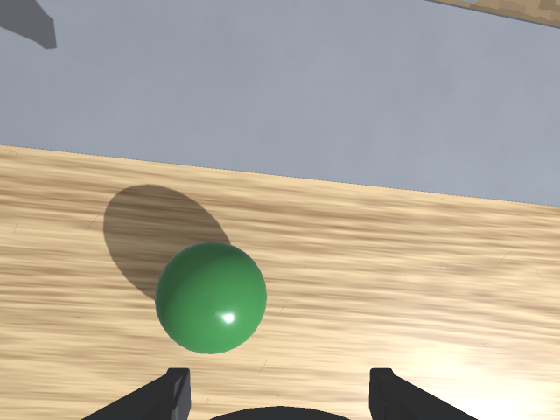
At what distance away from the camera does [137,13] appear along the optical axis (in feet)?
0.918

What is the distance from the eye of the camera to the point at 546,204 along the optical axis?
12.69 inches

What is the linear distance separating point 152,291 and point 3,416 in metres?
0.105

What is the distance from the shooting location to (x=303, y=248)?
30.2 cm

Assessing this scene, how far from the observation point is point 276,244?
0.300 m

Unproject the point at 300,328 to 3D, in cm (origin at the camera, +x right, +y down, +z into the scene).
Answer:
(1.2, 6.9, 30.6)

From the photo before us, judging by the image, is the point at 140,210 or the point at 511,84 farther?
the point at 511,84

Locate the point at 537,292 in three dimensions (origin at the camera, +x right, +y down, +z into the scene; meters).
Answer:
(0.161, 0.052, 0.326)

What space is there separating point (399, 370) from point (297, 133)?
0.156 m

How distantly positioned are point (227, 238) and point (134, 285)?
0.190 feet

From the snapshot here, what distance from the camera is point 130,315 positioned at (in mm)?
291

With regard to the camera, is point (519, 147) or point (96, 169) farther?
point (519, 147)

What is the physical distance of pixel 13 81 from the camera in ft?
0.898

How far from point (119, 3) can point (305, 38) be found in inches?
4.02

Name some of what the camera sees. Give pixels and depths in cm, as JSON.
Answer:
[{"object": "ball", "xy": [210, 297], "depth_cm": 24.0}]

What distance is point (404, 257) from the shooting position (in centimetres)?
31.2

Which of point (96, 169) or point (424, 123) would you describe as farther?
point (424, 123)

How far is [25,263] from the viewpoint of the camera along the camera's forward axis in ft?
0.923
